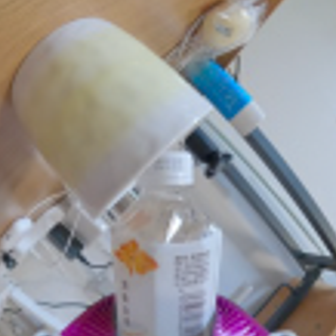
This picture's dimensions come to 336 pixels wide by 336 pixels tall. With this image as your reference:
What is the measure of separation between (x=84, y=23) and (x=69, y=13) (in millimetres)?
11

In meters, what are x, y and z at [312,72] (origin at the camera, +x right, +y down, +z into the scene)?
(0.494, -0.334, 0.783)

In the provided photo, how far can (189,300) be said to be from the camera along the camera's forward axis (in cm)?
9.8

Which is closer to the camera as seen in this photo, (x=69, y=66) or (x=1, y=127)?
(x=69, y=66)

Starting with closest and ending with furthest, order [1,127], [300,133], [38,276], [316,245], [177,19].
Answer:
[1,127], [177,19], [38,276], [316,245], [300,133]

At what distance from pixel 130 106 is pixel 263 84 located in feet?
2.354

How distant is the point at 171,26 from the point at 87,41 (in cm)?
13.2

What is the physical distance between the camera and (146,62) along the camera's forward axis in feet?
0.390

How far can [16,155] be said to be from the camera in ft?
0.621

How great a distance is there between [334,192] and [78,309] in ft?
2.557

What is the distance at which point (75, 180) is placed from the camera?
116 millimetres

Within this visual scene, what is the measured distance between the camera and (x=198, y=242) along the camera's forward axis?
97 millimetres

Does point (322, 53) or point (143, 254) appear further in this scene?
point (322, 53)

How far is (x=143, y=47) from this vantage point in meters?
0.129

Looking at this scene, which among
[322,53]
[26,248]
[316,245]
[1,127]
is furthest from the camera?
[322,53]

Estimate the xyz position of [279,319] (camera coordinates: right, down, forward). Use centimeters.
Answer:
(24.1, 31.7, 47.3)

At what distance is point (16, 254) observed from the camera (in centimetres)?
36.3

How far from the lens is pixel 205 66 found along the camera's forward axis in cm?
34.2

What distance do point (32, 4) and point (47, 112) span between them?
0.052 m

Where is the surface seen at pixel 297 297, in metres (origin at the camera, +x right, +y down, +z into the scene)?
(0.285, 0.276, 0.487)

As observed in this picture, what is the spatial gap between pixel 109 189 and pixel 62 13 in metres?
0.089

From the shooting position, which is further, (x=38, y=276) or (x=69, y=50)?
(x=38, y=276)

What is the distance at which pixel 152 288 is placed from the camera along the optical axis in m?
0.097
